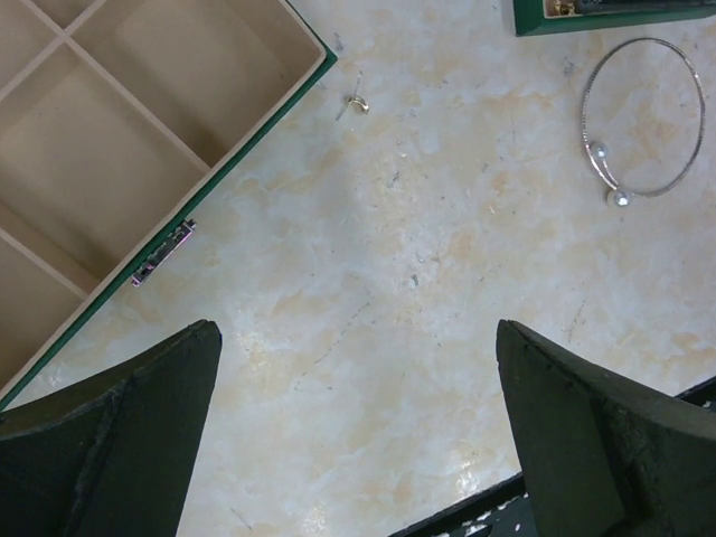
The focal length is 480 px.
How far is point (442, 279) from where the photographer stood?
30.9 cm

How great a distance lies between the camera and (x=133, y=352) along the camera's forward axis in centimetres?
26.0

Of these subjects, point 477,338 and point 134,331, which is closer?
point 134,331

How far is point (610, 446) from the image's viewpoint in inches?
3.23

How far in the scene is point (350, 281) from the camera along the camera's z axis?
0.291 meters

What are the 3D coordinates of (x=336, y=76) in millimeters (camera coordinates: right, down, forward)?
(-12, -107, 270)

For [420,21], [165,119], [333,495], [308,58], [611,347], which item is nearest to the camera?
[308,58]

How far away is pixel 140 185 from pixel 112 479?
0.190 meters

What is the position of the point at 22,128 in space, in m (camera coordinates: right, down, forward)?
(-0.159, -0.066, 0.226)

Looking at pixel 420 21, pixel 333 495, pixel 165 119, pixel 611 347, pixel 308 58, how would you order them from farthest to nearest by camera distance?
1. pixel 611 347
2. pixel 333 495
3. pixel 420 21
4. pixel 165 119
5. pixel 308 58

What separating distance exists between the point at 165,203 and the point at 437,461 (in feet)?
0.788

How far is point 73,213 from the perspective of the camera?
0.238 meters

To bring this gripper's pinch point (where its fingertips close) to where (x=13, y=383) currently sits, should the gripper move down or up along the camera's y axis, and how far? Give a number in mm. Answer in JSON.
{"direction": "down", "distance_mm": 26}

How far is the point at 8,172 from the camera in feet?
0.744

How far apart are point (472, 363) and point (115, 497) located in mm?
269

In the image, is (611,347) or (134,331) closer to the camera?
(134,331)

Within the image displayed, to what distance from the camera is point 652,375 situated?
37.6 centimetres

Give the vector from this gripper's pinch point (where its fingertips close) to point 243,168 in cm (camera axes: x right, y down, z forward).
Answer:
(-6.2, -7.4, 11.4)

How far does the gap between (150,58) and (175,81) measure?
15 millimetres

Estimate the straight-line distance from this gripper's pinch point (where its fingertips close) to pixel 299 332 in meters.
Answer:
0.143

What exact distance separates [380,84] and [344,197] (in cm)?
6.8

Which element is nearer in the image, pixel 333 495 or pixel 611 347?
pixel 333 495

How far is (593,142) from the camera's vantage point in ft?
1.074

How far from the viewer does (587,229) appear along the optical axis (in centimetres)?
33.7

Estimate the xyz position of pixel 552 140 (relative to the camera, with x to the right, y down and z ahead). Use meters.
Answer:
(0.128, -0.084, 0.317)

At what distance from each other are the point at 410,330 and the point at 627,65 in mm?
233

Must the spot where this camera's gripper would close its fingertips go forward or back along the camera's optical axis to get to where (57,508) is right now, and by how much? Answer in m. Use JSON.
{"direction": "back", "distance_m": 0.080}
